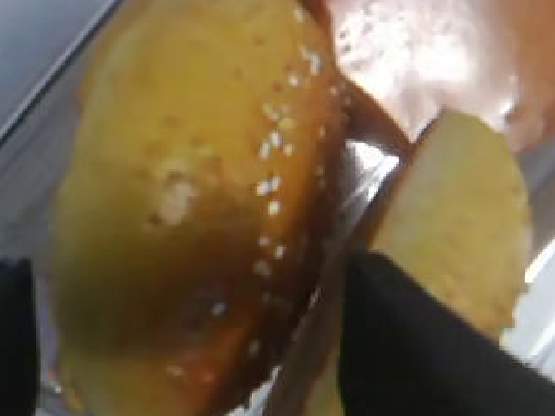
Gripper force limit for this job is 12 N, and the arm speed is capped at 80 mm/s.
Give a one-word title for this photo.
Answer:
Buns
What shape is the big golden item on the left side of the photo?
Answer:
It is a rounded, elongated oval.
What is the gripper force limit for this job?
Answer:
12 N
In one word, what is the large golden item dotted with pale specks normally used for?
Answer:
Eating
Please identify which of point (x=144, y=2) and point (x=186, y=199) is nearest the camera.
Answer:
Point (x=186, y=199).
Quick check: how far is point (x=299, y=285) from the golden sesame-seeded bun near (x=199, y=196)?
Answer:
2.8 cm.
